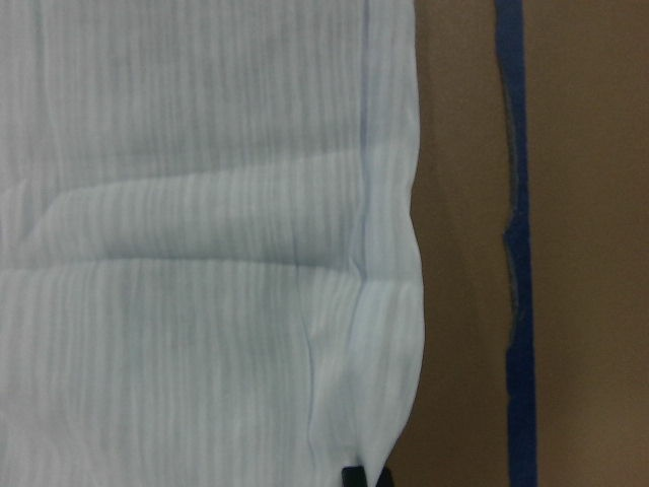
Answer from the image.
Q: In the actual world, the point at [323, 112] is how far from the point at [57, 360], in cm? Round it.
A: 13 cm
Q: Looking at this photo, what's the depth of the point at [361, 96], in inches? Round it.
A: 6 in
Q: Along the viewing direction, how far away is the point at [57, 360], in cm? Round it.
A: 16 cm
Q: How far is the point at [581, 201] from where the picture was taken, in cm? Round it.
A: 16 cm
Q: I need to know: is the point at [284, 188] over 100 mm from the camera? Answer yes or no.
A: Yes
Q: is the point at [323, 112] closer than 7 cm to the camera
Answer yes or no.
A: No
